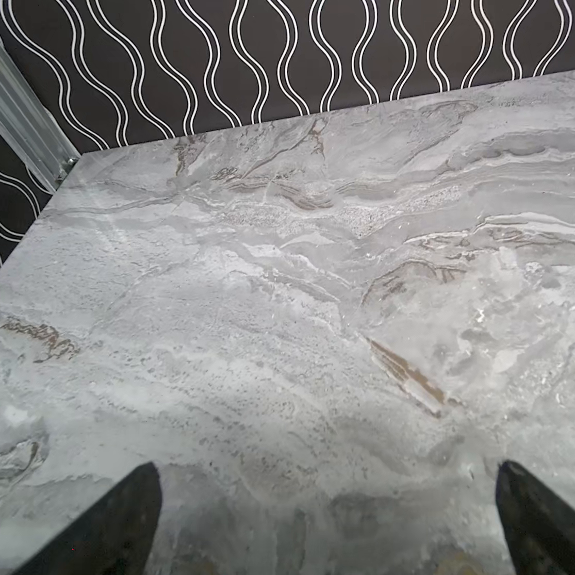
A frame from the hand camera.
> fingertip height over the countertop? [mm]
~55 mm
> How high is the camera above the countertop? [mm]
~158 mm
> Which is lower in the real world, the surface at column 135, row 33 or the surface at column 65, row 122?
the surface at column 65, row 122
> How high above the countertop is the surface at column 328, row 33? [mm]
~54 mm
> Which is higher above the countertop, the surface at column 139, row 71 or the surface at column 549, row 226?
the surface at column 139, row 71
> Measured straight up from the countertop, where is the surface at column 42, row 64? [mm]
~72 mm
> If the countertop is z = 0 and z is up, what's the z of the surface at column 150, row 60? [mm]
~59 mm
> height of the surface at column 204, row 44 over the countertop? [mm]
~63 mm
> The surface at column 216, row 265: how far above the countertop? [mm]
~0 mm
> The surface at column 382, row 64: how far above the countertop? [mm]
~20 mm
